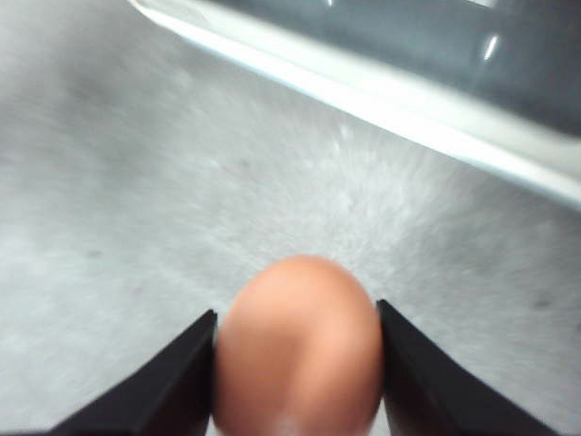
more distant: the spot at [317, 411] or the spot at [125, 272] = spot at [125, 272]
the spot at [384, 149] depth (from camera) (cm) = 26.5
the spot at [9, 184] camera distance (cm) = 32.8
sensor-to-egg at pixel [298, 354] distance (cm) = 9.3
